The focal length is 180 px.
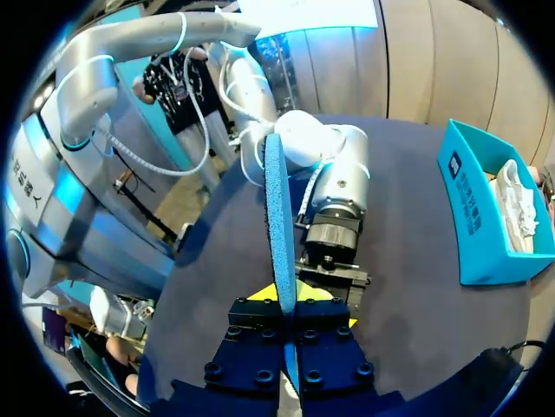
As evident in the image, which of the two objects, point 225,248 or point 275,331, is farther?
point 225,248

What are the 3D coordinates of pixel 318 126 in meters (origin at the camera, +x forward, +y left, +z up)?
(0.285, -0.049, 0.149)

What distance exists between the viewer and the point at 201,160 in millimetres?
1198

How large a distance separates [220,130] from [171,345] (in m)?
1.332

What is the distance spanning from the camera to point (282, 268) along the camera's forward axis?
3.14 inches

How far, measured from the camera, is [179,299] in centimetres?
33.0

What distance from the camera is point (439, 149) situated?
41.4cm

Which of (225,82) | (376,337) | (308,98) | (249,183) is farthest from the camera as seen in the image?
(308,98)

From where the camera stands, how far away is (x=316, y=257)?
0.243 metres

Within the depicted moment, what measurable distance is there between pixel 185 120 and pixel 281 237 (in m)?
1.377

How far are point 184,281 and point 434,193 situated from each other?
0.636 m

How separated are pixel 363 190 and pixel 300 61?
1878 millimetres

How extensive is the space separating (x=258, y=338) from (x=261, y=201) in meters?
0.393

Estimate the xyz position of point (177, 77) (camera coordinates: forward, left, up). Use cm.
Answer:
(75.4, 72.3, 87.0)

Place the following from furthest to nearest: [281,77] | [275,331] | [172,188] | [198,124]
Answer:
[172,188] > [281,77] > [198,124] > [275,331]

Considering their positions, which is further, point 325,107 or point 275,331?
point 325,107

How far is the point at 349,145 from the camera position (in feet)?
0.993

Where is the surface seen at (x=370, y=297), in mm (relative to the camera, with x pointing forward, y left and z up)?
(263, -136, -141)

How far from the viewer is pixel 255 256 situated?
0.359 meters

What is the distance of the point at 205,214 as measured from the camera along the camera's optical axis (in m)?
0.465

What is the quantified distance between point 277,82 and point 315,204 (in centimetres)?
197.7

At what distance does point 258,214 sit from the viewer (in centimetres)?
42.2

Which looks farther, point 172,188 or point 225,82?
point 172,188
